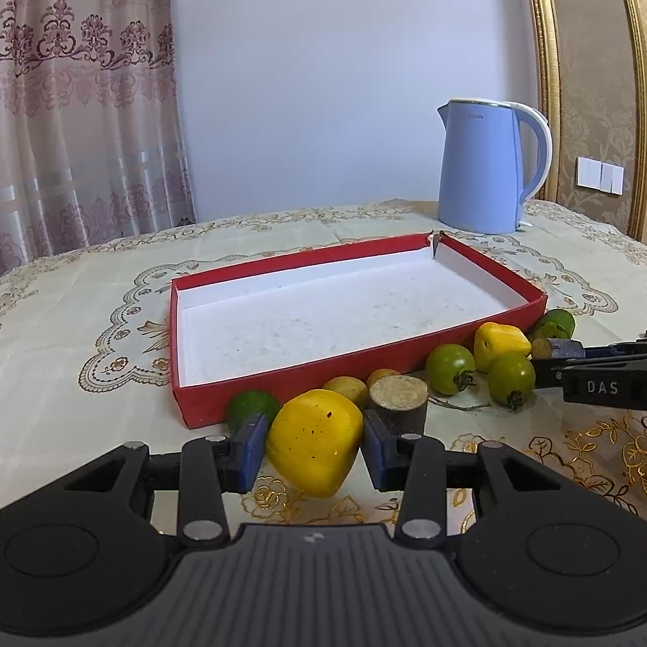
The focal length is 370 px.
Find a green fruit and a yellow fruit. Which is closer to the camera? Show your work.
Green fruit: at (450, 365), depth ≈ 23.0 cm
Yellow fruit: at (314, 436), depth ≈ 13.0 cm
Depths: 13.0 < 23.0
Answer: yellow fruit
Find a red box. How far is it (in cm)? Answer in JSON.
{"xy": [201, 403], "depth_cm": 21.7}
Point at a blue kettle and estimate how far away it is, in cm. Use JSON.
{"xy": [483, 191], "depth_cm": 53.5}
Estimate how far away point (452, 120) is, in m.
0.518
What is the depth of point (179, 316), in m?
0.347
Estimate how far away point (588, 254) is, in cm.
47.7
